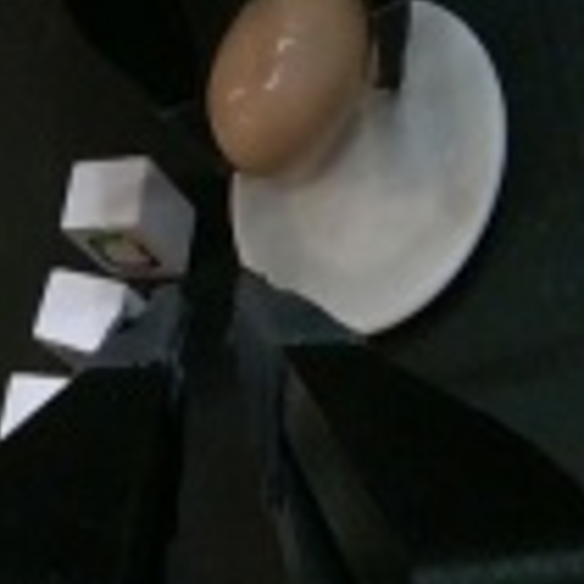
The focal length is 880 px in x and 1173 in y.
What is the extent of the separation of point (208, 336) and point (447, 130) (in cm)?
10.2

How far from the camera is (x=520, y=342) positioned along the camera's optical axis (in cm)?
27.5

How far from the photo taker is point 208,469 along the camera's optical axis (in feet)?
1.013

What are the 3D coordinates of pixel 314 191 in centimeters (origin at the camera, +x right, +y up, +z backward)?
(0.7, 2.7, -31.7)

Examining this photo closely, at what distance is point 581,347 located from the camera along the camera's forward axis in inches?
10.54

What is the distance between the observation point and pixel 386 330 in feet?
0.964

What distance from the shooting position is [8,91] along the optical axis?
1.386 feet

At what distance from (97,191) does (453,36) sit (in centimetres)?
13.4

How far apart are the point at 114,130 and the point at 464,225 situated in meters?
0.168

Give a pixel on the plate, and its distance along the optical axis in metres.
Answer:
(431, 208), 0.295 metres

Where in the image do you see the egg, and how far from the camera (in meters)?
[297, 58], 0.253 meters

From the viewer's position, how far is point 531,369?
0.271m

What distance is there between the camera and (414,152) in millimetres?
304

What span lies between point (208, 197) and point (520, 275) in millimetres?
125

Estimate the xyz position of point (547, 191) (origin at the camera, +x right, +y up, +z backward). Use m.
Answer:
(0.079, 0.024, -0.286)

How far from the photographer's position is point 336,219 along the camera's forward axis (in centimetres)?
31.0
